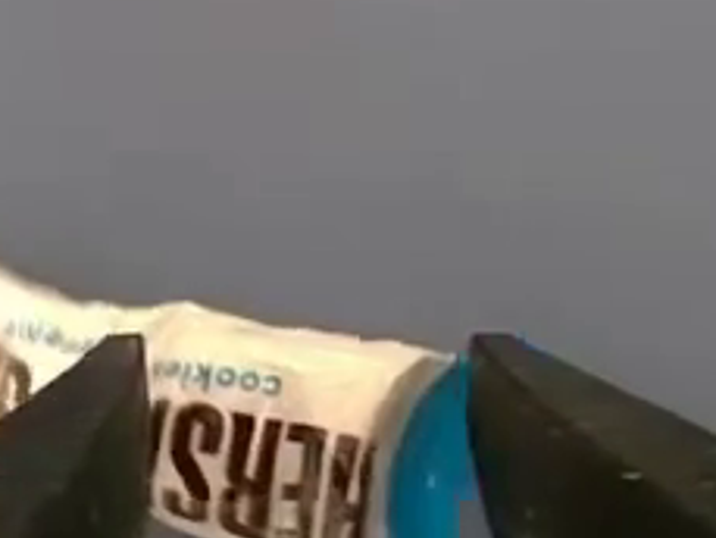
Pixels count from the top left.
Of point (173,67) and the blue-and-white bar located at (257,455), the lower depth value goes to the blue-and-white bar located at (257,455).
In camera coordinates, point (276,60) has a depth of 14.1 centimeters.
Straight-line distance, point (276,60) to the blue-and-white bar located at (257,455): 6.0 centimeters.
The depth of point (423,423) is 10.7 centimeters.
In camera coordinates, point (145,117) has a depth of 14.0 centimeters.
